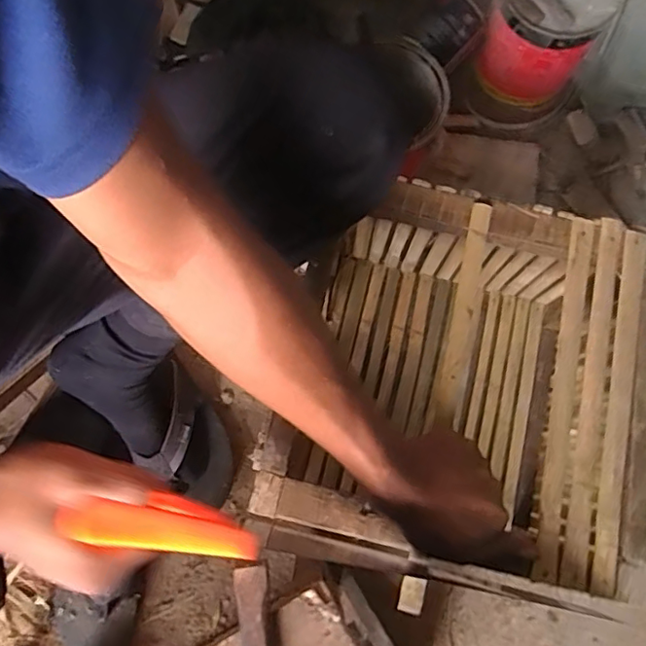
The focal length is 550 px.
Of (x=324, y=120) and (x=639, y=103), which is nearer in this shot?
(x=324, y=120)

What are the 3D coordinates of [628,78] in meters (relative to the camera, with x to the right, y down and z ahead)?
(0.437, -0.350, 0.792)

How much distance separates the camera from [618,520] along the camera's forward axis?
0.451 m

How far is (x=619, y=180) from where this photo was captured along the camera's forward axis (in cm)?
81.9

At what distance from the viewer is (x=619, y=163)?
81.7 centimetres

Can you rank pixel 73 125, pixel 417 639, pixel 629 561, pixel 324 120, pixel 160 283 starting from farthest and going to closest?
pixel 417 639 → pixel 629 561 → pixel 324 120 → pixel 160 283 → pixel 73 125

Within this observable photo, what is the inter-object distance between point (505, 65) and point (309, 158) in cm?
53.3

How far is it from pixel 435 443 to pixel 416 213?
8.30 inches

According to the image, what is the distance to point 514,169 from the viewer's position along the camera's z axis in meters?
0.797

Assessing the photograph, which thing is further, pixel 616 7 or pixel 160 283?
pixel 616 7

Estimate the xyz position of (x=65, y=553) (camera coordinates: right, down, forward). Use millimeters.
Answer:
(-136, 122, 289)

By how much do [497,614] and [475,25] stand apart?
2.461 ft

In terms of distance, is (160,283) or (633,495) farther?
(633,495)

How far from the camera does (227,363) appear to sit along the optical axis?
0.328 m

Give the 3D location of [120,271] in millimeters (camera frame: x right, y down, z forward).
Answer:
(-107, -27, 287)

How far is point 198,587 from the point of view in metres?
0.671

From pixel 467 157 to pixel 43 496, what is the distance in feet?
2.349

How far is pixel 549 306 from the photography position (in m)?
0.717

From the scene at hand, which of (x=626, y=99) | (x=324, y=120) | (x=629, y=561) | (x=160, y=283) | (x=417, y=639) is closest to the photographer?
(x=160, y=283)

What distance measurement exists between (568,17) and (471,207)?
0.368m

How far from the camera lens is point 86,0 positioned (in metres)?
0.186

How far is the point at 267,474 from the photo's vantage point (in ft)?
1.469

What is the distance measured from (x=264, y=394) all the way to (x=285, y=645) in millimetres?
252
